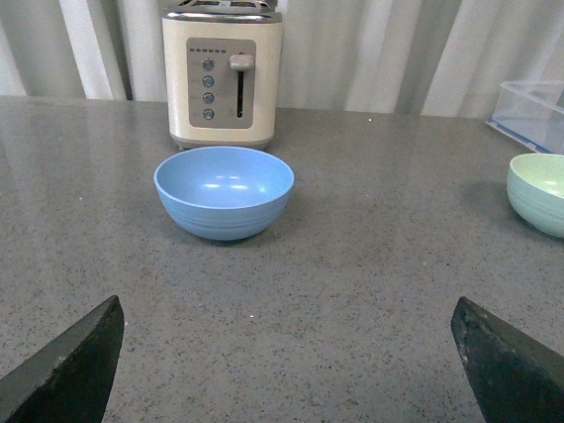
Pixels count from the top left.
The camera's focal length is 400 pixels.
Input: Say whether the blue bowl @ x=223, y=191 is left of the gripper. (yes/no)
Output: yes
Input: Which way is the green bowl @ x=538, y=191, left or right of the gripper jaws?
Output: right
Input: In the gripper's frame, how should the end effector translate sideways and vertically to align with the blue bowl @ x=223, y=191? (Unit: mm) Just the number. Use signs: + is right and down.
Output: [-35, 117]
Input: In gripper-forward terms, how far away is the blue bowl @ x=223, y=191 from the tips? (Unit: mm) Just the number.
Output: 327
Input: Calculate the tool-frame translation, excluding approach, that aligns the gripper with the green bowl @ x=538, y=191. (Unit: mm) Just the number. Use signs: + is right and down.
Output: [281, 94]
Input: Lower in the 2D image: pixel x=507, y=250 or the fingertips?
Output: the fingertips
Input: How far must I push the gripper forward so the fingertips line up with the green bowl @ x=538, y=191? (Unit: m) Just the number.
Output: 0.276
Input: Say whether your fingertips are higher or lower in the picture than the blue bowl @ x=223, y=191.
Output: lower
